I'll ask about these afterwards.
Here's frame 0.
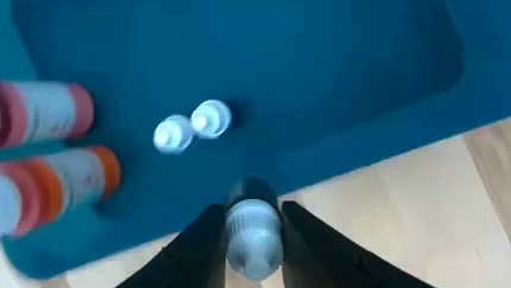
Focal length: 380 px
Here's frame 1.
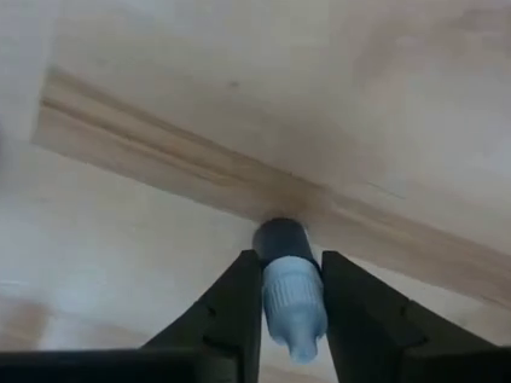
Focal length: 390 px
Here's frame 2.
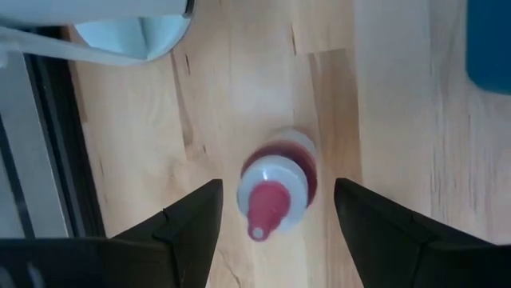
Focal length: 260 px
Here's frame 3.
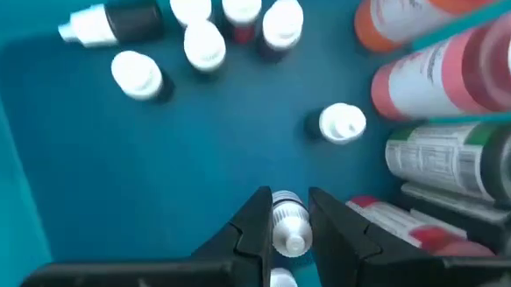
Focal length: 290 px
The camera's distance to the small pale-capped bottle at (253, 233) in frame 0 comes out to 9.2 centimeters.
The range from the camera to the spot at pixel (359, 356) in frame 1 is 7.5 centimeters.
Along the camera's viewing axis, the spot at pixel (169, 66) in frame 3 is 16.0 centimeters out.
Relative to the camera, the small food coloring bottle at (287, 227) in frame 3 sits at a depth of 9.1 centimeters.
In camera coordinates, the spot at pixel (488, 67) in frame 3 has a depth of 9.6 centimeters.
